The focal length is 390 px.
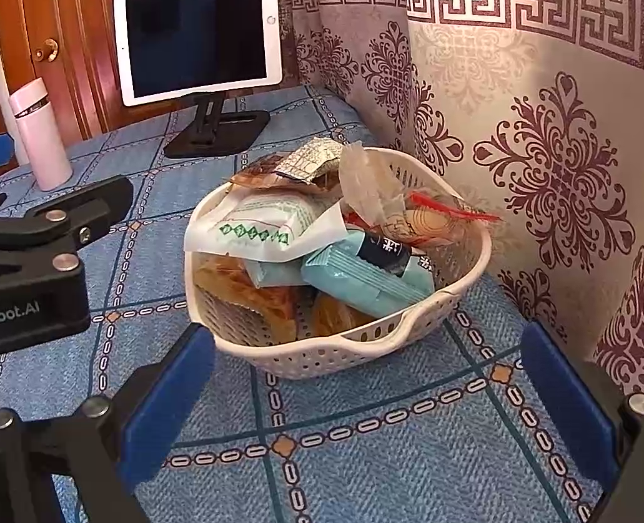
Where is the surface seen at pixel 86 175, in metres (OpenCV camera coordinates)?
(-0.363, -0.116, 0.494)

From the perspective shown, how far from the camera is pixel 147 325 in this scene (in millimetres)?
274

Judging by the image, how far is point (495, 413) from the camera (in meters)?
0.180

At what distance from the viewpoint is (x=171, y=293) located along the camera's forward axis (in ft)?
0.976

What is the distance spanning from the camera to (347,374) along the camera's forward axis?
229 mm

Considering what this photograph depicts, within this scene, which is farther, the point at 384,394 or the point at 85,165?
the point at 85,165

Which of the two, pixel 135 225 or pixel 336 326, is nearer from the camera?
pixel 336 326

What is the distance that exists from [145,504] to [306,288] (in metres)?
0.174

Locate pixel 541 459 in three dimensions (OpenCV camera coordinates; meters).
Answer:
(0.105, 0.104, 0.152)

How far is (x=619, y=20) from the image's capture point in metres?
0.115

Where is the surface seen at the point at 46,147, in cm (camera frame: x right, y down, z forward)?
(-42.0, -15.1, 44.8)

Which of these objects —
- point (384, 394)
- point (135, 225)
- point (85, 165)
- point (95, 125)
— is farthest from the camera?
point (95, 125)

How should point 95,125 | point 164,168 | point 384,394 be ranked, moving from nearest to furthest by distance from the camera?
point 384,394
point 164,168
point 95,125

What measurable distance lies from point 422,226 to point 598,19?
0.502 feet

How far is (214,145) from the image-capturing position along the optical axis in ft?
1.629

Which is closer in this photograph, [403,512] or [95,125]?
[403,512]

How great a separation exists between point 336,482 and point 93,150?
65.0 cm

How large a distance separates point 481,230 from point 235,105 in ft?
1.837

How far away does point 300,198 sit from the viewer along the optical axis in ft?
0.640

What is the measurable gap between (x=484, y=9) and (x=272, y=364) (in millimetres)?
245

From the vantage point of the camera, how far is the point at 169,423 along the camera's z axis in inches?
3.33

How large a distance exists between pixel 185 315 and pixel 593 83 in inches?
12.31

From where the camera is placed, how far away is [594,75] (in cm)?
15.0
